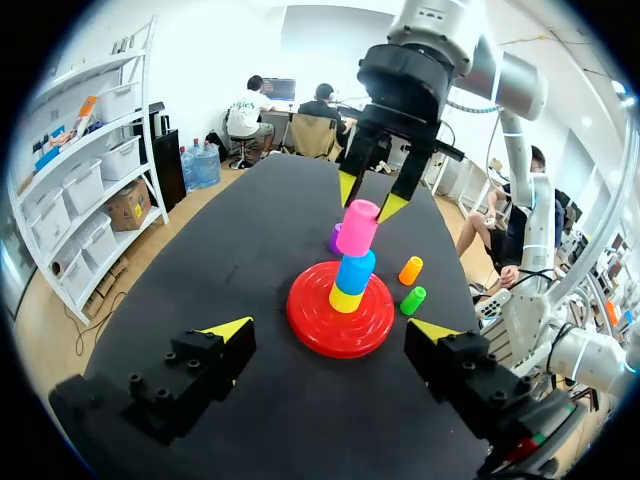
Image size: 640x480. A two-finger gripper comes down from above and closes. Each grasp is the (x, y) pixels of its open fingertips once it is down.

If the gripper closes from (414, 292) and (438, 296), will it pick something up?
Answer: No

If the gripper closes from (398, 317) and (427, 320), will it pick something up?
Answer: No

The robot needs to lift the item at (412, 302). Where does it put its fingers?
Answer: [[400, 294], [421, 311]]

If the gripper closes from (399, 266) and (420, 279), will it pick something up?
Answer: Yes

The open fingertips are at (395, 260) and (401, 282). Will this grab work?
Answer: No

